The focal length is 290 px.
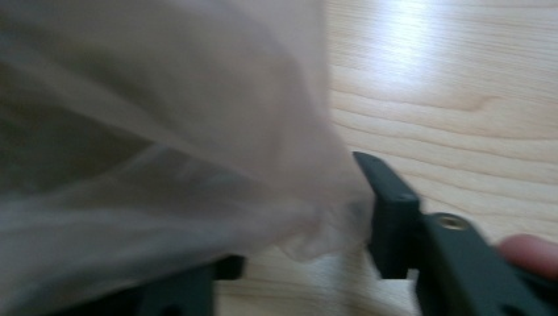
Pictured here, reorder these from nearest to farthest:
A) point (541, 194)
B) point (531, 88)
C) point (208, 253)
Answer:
point (208, 253) → point (541, 194) → point (531, 88)

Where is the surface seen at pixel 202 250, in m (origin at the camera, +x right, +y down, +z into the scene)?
(-0.017, 0.021, 0.063)

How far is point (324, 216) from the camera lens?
3.16 inches

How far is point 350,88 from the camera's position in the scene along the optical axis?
0.475ft

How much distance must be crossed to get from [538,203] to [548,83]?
0.07 meters

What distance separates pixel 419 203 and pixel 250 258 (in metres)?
0.06

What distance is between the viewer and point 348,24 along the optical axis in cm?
17.4

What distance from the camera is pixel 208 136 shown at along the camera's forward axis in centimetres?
10.5

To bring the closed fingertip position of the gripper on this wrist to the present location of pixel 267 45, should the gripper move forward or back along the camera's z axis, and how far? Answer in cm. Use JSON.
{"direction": "forward", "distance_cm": 3.4}

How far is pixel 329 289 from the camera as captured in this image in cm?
9.6

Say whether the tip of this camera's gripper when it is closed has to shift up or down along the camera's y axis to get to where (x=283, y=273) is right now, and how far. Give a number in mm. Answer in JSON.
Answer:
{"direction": "down", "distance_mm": 33}

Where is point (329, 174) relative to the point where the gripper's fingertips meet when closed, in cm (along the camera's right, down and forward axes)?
(0.7, -0.1, -2.4)

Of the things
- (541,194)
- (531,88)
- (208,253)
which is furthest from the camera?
(531,88)

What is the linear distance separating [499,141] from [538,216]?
0.114ft

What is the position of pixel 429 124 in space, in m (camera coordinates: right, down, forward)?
(0.070, -0.015, 0.132)

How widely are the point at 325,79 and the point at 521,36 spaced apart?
12.2 cm

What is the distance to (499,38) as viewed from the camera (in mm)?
163

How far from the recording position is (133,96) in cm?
11.5

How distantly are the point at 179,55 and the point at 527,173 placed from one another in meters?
0.16

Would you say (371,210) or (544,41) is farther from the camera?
(544,41)

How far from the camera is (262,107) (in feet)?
0.39

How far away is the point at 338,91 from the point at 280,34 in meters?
0.05

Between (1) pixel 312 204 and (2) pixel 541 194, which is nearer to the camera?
(1) pixel 312 204

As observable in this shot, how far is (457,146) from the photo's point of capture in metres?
0.12

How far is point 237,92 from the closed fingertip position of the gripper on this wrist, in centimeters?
4.4

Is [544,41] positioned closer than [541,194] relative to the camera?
No

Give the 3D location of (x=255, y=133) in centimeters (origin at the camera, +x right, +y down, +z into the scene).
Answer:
(-0.8, -0.9, 10.7)
